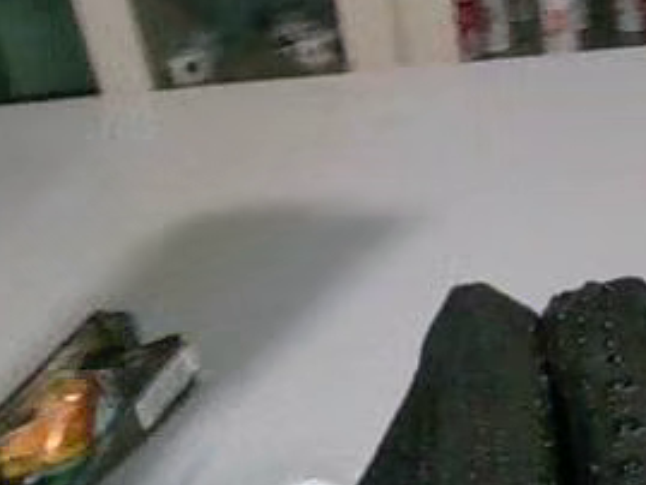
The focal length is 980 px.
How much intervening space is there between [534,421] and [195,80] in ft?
3.824

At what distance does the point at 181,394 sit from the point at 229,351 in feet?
0.088

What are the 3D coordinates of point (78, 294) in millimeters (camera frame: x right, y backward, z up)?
(-100, -425, -22)

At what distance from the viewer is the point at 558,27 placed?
1.085 meters

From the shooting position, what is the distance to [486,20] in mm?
1100

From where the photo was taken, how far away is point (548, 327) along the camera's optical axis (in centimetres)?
9.1

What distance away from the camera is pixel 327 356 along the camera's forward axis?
0.332m

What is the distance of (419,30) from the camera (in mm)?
1059

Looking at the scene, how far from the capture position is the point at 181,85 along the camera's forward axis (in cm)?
121.2

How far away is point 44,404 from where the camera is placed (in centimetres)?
28.1

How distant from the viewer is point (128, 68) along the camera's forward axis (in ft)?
3.786

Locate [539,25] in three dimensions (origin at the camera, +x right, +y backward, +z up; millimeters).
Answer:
(248, -1093, 249)

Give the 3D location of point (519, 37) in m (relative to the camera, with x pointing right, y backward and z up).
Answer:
(0.228, -1.108, 0.238)

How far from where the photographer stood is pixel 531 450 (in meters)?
0.069
